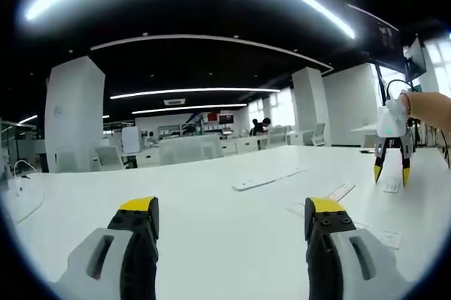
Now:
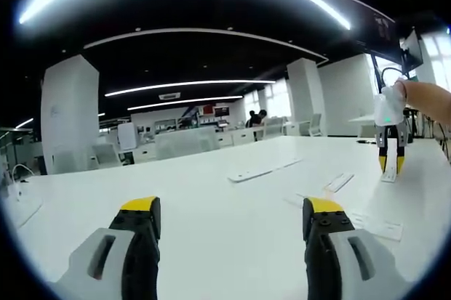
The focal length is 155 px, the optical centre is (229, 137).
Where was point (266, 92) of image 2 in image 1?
[271, 101]
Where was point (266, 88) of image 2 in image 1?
[271, 96]
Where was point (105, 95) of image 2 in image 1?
[110, 97]
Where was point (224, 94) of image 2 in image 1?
[229, 101]
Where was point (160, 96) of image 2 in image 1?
[165, 102]
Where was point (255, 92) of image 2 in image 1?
[260, 101]
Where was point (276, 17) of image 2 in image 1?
[281, 25]
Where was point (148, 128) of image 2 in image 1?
[151, 133]
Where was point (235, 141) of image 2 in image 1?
[238, 149]
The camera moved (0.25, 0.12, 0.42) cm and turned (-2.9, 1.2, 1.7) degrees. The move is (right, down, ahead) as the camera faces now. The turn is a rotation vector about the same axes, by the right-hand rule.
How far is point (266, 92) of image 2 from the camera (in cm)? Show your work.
Match in image 1: (271, 101)
Lens distortion: small
Without the rotation = (271, 101) rotated by (2.9, -1.2, -1.7) degrees = (267, 92)
Parallax in x = 267 - 266 = 1 px, too small to triangulate
Depth by eye ≈ 543.6 cm
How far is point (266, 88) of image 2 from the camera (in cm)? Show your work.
Match in image 1: (271, 96)
Lens distortion: small
Without the rotation = (271, 96) rotated by (2.9, -1.2, -1.7) degrees = (267, 87)
Parallax in x = 267 - 266 = 1 px, too small to triangulate
Depth by eye ≈ 541.6 cm
